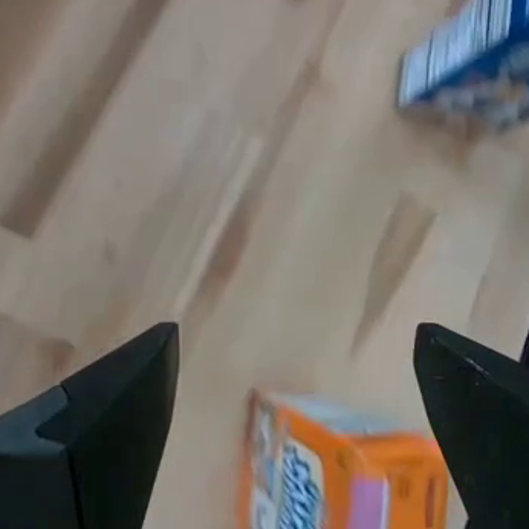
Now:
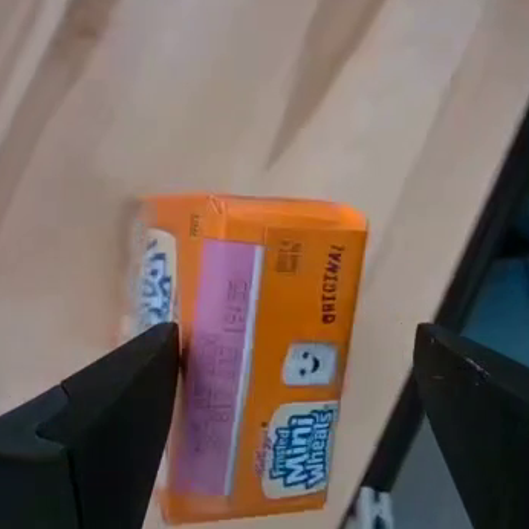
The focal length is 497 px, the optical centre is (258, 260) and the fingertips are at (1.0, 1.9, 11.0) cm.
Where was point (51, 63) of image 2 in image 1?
[199, 295]
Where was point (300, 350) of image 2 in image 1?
out of view
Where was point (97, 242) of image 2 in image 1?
[229, 424]
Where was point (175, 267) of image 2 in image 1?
[322, 483]
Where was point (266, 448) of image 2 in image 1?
out of view
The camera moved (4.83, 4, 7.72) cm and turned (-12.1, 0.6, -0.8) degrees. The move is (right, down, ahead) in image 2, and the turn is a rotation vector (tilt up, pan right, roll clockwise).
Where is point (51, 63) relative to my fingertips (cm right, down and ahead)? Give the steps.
In image 1: (199, 295)
Lens distortion: small
With the camera's turn undone = (199, 295) rotated by (12.1, -0.6, 0.8) degrees = (193, 189)
Disparity in x = 193 - 51 = 142 px
Pixels from centre = 193 - 258 = -65 px
Depth = (focal length × move right - pixels from centre × move ahead) / disparity = (497 × 4.83 - (-65) × 7.72) / 142 = (2400.51 - (-501.8)) / 142 = 2902.31 / 142 = 20.4 cm
Right of the camera ≈ -8.6 cm
Down from the camera ≈ -8.2 cm
From the fingertips = (right, down, depth) - fingertips = (-8.6, -8.2, 20.4) - (1.0, 1.9, 11.0) = (-9.6, -10.1, 9.4) cm
Is that point where the fingertips would close? no
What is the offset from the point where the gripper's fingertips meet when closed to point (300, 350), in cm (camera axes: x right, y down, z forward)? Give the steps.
In image 1: out of view, so can't triangulate
Estimated depth ≈ 10.2 cm
Right of the camera = (x - centre x) × depth / focal length = (300 - 258) × 10.2 / 497 = 0.9 cm
Down from the camera = (y - centre y) × depth / focal length = (350 - 260) × 10.2 / 497 = 1.8 cm
From the fingertips = (right, down, depth) - fingertips = (0.9, 1.8, 10.2) - (1.0, 1.9, 11.0) = (-0.1, -0.1, -0.8) cm
Is that point where the fingertips would close? yes
